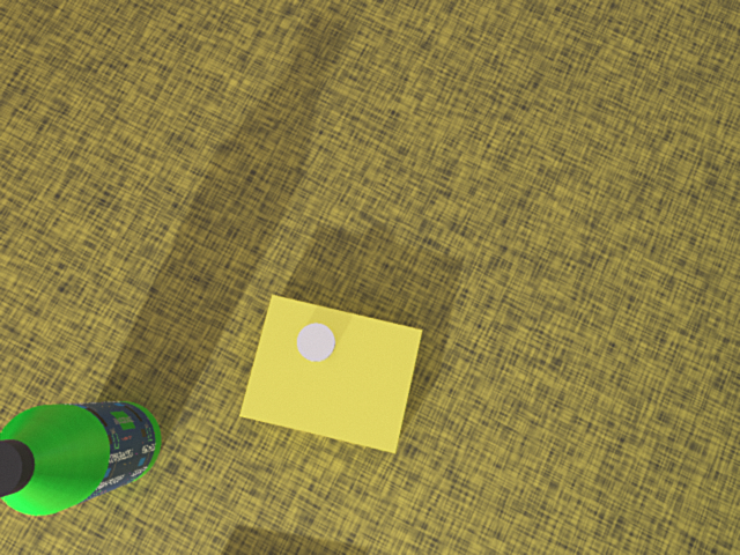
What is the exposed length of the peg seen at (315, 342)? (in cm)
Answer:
1.3 cm
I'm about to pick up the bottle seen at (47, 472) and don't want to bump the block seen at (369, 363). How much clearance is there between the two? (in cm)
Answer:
7.2 cm
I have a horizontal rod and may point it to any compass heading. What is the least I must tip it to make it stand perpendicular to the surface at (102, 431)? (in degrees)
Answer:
0°
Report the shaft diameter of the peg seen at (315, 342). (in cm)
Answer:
2.9 cm
